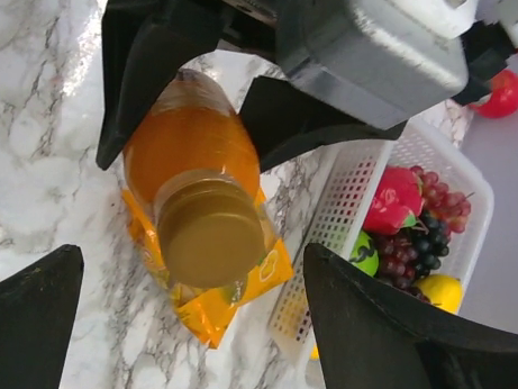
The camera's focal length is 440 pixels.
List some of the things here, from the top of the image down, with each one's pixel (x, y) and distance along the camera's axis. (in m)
red grape bunch: [453, 208]; 0.603 m
yellow lemon: [445, 292]; 0.577 m
orange snack bag: [208, 314]; 0.452 m

